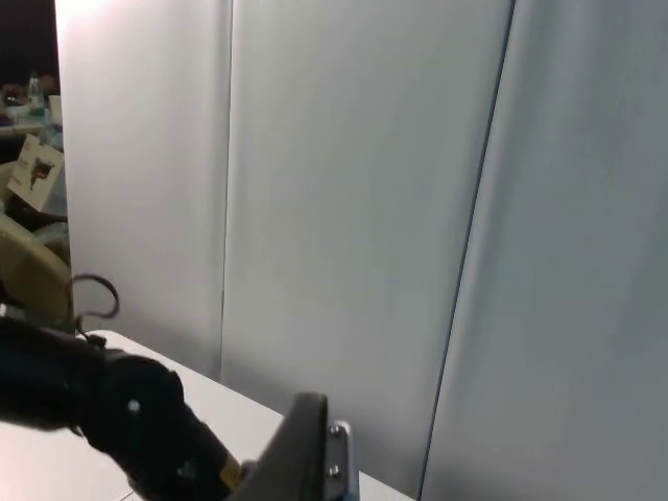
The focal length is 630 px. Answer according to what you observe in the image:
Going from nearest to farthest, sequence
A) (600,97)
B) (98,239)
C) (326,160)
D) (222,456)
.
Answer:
(222,456), (600,97), (326,160), (98,239)

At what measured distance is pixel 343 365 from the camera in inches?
36.22

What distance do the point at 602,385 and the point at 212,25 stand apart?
2.230 ft

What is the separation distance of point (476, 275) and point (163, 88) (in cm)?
55.9

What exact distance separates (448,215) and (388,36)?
21.7 cm

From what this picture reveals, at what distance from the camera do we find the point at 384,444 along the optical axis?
0.915m

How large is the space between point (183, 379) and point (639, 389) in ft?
2.169

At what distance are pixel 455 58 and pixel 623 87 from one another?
0.576 ft

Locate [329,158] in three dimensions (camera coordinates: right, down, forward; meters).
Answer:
(-0.005, -0.145, 0.829)

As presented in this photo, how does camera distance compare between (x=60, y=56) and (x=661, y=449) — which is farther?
(x=60, y=56)

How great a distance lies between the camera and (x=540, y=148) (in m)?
0.664

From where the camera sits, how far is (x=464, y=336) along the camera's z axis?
78.4 centimetres

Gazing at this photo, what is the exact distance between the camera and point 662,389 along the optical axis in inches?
26.37

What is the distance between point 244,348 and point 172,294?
17.3cm

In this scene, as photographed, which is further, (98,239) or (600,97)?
(98,239)

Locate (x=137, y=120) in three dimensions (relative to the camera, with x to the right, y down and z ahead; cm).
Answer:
(-31.4, -23.8, 102.7)

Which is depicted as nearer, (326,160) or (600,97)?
(600,97)

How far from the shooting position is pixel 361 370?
90.2 cm

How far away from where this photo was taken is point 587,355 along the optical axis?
70.3 cm

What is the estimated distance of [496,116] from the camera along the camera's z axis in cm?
68.4

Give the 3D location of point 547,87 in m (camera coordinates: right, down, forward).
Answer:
(0.215, -0.183, 0.644)

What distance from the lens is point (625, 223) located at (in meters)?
0.638

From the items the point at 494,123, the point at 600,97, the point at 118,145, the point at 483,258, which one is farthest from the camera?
the point at 118,145
